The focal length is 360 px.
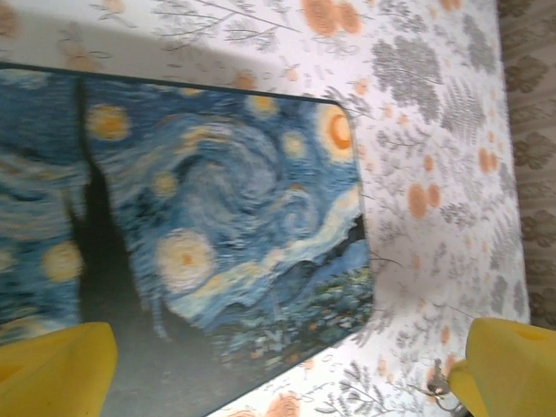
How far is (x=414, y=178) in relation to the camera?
0.390 m

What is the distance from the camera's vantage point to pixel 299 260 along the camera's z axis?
17.0 centimetres

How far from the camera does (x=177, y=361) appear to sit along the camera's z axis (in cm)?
12.9

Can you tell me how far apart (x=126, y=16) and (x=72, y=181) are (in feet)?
0.447

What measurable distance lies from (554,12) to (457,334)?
0.581 metres

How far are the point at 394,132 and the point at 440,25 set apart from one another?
8.33 inches

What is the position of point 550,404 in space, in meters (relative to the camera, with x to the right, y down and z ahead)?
(0.051, 0.037, 0.066)

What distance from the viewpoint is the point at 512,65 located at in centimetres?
64.6

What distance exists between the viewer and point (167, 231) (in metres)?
0.130

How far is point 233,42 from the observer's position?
247 millimetres

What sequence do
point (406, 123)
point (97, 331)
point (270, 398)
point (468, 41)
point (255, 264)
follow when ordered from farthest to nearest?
point (468, 41) > point (406, 123) > point (270, 398) > point (255, 264) > point (97, 331)

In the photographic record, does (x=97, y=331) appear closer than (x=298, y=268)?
Yes

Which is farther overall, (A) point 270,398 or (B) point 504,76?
(B) point 504,76

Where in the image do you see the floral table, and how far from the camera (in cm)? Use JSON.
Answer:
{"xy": [427, 124], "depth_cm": 42.0}

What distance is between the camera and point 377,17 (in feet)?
1.208

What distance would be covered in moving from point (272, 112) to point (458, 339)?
407 millimetres

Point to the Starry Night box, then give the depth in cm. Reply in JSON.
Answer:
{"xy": [218, 197], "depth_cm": 14.4}

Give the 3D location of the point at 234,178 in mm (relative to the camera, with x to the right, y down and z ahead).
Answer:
(-18, -12, 150)

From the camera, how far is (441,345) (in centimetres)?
40.3
